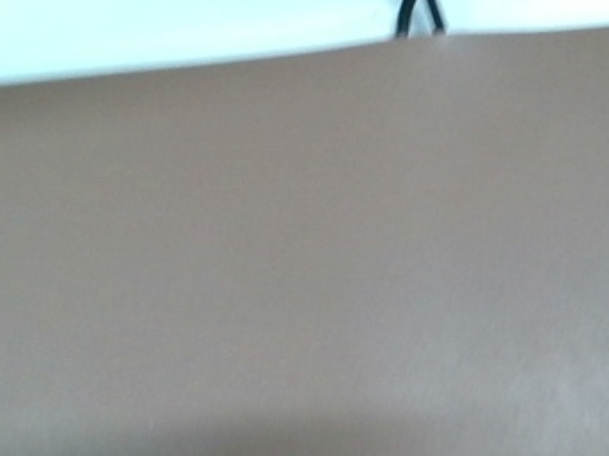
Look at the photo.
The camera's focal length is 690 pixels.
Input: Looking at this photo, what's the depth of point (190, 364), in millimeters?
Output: about 300 millimeters
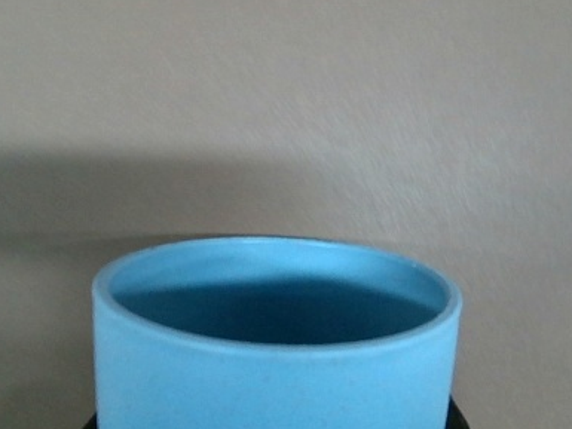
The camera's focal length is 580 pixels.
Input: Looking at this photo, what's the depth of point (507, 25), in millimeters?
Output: about 178 millimeters
